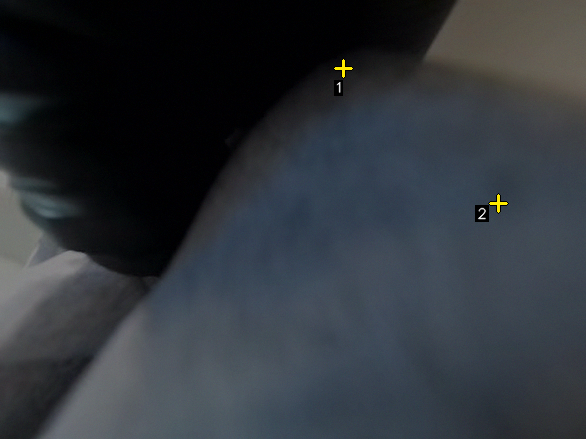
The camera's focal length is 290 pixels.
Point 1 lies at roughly 6.6 centimetres from the camera.
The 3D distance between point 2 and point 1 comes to 4.4 centimetres.
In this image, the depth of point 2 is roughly 4.6 centimetres.
